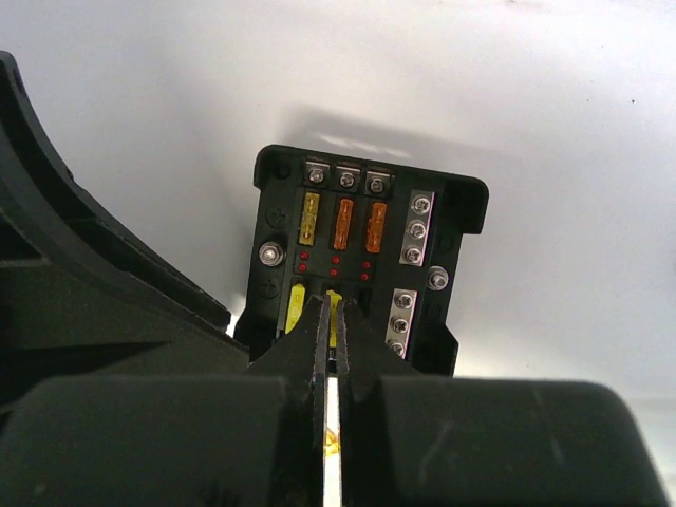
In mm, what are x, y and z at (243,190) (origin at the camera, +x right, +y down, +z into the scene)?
(-42, -28, 178)

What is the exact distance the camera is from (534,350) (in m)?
0.19

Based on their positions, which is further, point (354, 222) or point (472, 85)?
point (472, 85)

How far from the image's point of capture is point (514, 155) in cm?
17.9

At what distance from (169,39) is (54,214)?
102mm

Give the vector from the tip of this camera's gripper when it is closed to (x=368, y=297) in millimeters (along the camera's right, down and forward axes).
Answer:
(16, -2, 11)

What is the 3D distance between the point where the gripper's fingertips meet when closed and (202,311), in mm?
48

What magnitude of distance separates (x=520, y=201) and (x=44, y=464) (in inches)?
7.38

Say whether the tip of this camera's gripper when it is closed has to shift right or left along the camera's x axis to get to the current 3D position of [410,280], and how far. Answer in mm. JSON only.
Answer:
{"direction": "right", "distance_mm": 32}

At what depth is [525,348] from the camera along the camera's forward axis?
0.634 ft

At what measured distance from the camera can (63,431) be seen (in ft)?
0.10

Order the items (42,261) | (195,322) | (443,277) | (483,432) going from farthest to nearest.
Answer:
(443,277)
(195,322)
(42,261)
(483,432)

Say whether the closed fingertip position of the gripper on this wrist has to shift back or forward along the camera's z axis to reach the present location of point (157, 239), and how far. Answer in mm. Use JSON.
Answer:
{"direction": "forward", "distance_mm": 31}

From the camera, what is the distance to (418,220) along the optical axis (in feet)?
0.51

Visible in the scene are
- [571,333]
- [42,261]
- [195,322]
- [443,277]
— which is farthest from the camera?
[571,333]

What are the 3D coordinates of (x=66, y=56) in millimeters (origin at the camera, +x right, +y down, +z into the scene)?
(-112, -82, 167)

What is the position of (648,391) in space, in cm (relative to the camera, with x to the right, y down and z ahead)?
(14.9, 6.5, 19.9)

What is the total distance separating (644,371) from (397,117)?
0.552 feet

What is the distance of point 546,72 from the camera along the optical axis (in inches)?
6.87

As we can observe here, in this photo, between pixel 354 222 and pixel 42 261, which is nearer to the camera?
pixel 42 261

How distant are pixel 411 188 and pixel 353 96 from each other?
5.1 cm

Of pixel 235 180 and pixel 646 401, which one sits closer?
pixel 235 180

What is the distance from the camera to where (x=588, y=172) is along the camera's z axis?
18.1cm

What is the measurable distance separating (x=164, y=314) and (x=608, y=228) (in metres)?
0.19

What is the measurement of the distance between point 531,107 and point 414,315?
0.338 ft

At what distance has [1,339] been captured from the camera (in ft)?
0.33

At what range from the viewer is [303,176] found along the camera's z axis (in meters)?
0.15
